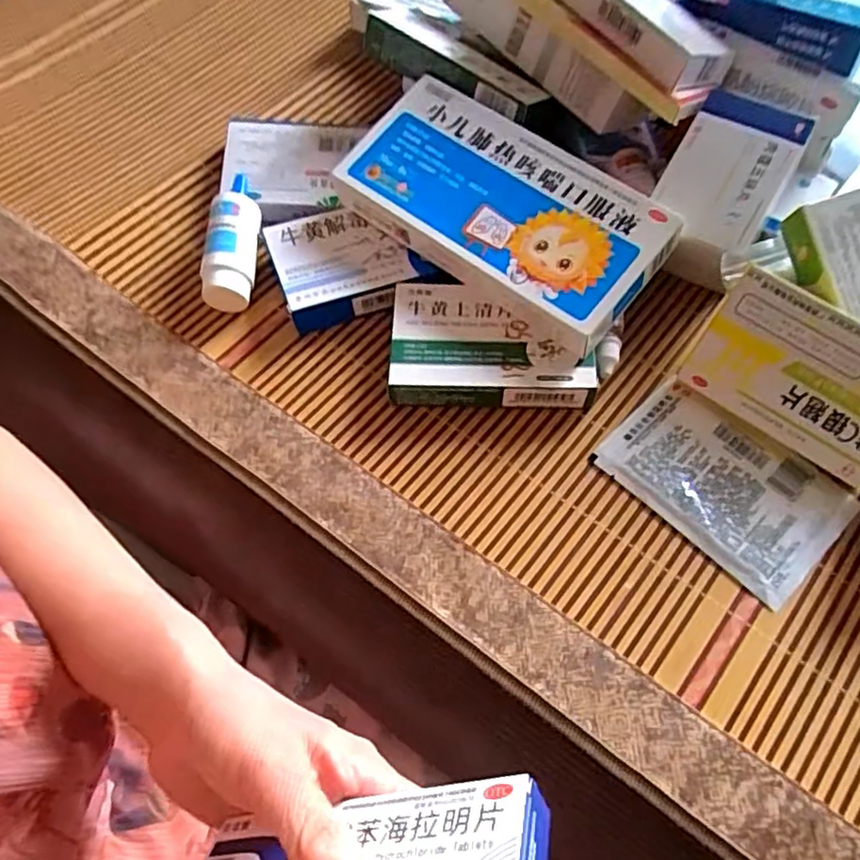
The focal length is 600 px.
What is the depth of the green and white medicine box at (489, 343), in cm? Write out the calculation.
Endpoints: (389, 348), (595, 353)
True size ≈ 13.4 cm
Apparent size = √((595 − 389)² + (353 − 348)²) = 206 px
Distance = focal length × true size ÷ apparent size = 600 × 13.4 ÷ 206 = 39.0 cm
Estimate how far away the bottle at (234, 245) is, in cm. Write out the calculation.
Endpoints: (237, 192), (221, 312)
True size ≈ 8.1 cm
Apparent size = √((237 − 221)² + (312 − 192)²) = 121 px
Distance = focal length × true size ÷ apparent size = 600 × 8.1 ÷ 121 = 40.2 cm
